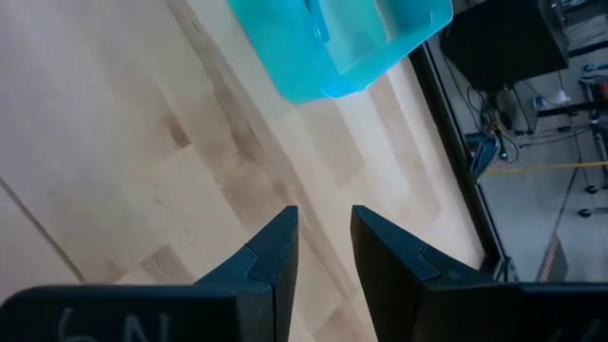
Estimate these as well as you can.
The surface at (353, 28) and the surface at (233, 84) sit about 15 cm from each other.
The range from the camera to the surface at (467, 71) is 225 cm.
Measured point to point, the surface at (561, 187) and the surface at (148, 70) are 442 cm apart.
Weighing the surface at (353, 28) against the surface at (561, 187) for camera distance, the nearer is the surface at (353, 28).
In this image, the depth of the surface at (233, 84) is roughly 22 cm.
Checking the surface at (595, 197) against the surface at (549, 235), the farther from the camera turns out to be the surface at (595, 197).
The surface at (148, 70) has a depth from the camera of 18 cm.
